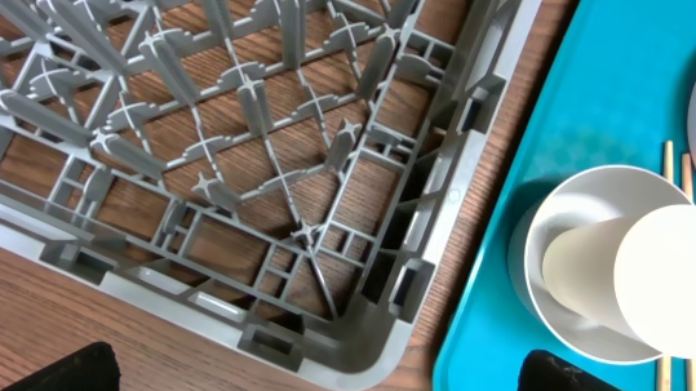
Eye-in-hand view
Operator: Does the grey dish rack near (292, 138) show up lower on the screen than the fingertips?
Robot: no
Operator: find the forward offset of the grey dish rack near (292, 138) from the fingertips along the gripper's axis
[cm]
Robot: 21.6 centimeters
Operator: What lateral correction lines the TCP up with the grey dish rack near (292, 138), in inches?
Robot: 0.7 inches left
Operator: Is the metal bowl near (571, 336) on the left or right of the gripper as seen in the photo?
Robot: right
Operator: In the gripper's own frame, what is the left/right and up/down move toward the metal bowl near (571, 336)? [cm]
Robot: 16.5 centimeters right and 11.7 centimeters down
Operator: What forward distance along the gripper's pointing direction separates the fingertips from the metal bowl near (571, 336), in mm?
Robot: 140 millimeters
